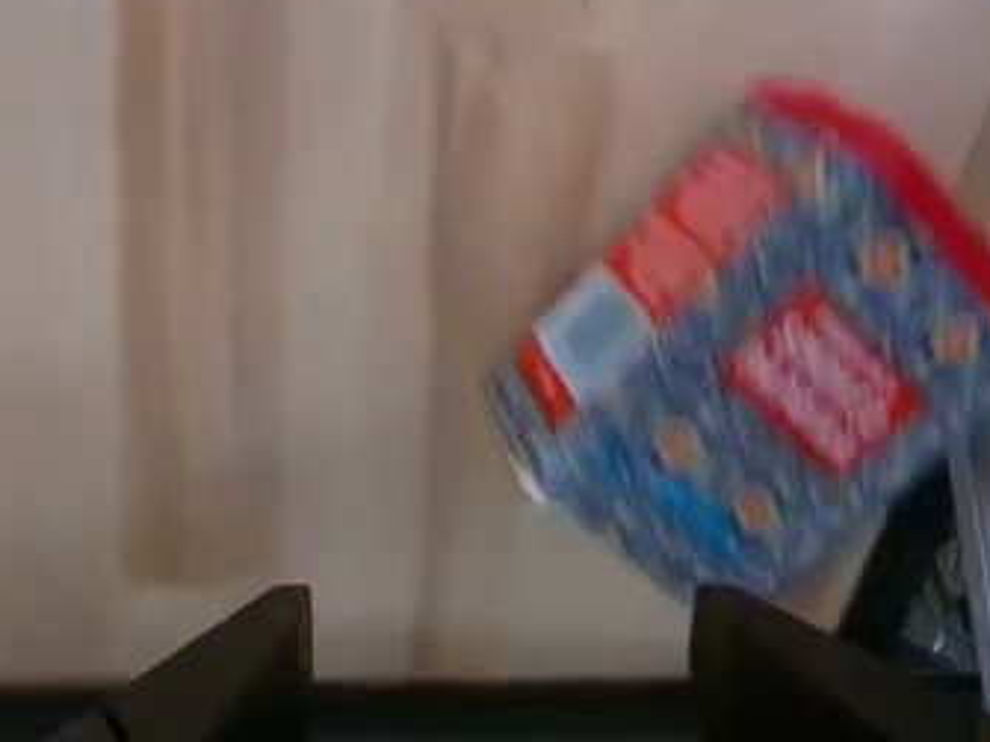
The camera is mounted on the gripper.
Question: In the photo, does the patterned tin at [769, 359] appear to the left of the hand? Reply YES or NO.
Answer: NO

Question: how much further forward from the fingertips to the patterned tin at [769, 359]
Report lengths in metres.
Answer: The patterned tin at [769, 359] is 0.061 m ahead.

